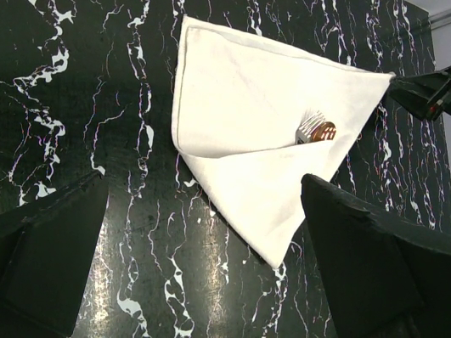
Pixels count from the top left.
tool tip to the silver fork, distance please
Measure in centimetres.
~43.0 cm
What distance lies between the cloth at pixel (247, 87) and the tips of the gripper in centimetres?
~34.4 cm
